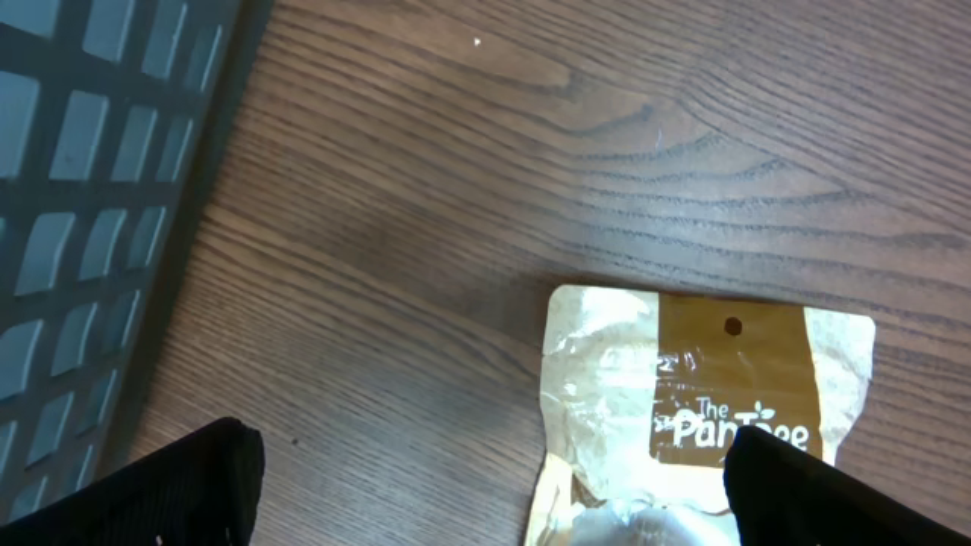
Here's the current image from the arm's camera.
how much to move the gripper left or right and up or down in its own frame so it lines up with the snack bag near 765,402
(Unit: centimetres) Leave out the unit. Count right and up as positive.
(11.0, -5.8)
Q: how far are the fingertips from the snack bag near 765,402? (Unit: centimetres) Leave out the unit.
14.7
